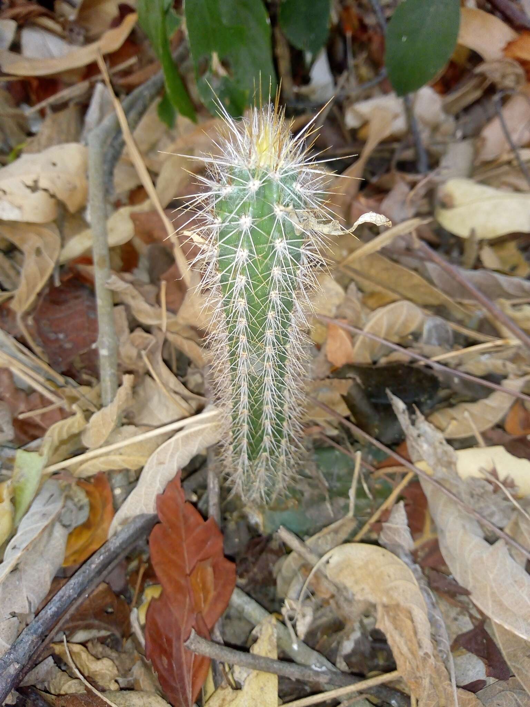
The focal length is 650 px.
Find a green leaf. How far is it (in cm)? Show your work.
Pixel: (25, 480)
Endpoints: (17, 524), (31, 452)
Span in the image = √((31 - 17)² + (524 - 452)²) = 73 px
Real span ≈ 2.8 cm
Distance = focal length · real span / span in the image = 650 · 2.8 / 73 = 24.9 cm
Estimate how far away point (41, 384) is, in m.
0.277
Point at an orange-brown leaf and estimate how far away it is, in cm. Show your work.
Pixel: (92, 523)
Endpoints: (76, 564), (106, 474)
Span in the image = √((106 - 76)² + (564 - 474)²) = 95 px
Real span ≈ 3.7 cm
Distance = focal length · real span / span in the image = 650 · 3.7 / 95 = 25.3 cm
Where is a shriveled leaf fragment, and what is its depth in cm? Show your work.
Pixel: (168, 466)
Endpoints: (109, 535), (216, 412)
Span in the image = √((216 - 109)² + (535 - 412)²) = 163 px
Real span ≈ 6.4 cm
Distance = focal length · real span / span in the image = 650 · 6.4 / 163 = 25.5 cm
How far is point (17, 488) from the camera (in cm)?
24.7
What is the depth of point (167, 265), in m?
0.317
